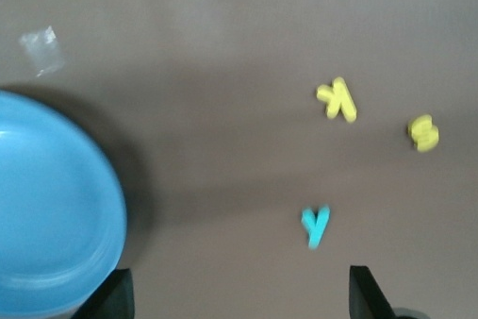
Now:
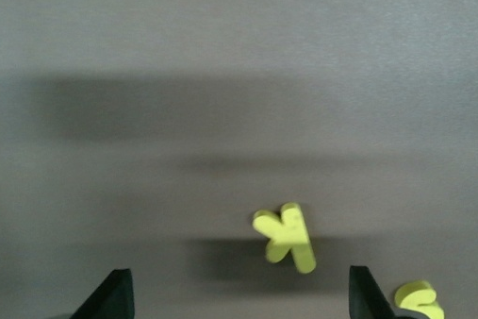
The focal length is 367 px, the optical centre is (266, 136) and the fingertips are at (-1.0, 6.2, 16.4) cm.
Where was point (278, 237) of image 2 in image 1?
[332, 102]
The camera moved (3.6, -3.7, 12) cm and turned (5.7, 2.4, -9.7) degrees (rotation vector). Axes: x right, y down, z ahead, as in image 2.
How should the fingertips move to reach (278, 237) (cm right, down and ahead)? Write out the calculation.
Same point in image 1: (332, 102)
Lens distortion: small
Corrected for the turn = (332, 102) rotated by (-5.7, -2.4, 9.7) degrees = (318, 149)
Shift in y = 149 - 237 = -88 px
Pixels from centre = 149 - 136 = 13 px
Depth = (focal length * move down - pixels from centre * move ahead) / shift = (367 * (-3.7) - 13 * 12) / (-88) = (-1357.9 - 156) / (-88) = -1513.9 / (-88) = 17.2 cm
Right of the camera = (x - centre x) * depth / focal length = (278 - 266) * 17.2 / 367 = 0.6 cm
Down from the camera = (y - centre y) * depth / focal length = (237 - 136) * 17.2 / 367 = 4.7 cm
Offset = (right, down, depth) - fingertips = (0.6, 4.7, 17.2) - (-1.0, 6.2, 16.4) = (1.6, -1.5, 0.8) cm
Would the fingertips close on that exact spot? maybe
